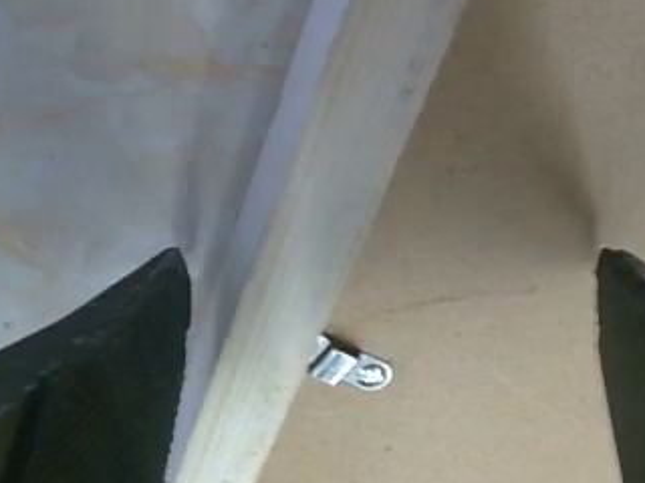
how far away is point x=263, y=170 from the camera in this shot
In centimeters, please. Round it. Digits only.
15
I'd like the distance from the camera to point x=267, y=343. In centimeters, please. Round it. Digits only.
17
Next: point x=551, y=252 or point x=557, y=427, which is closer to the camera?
point x=551, y=252
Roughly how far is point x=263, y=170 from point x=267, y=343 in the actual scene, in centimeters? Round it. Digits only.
4
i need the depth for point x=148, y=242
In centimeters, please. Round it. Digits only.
16
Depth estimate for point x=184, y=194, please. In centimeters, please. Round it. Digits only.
15
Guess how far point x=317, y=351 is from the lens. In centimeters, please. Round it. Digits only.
17
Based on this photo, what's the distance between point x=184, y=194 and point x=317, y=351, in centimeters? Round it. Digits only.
4
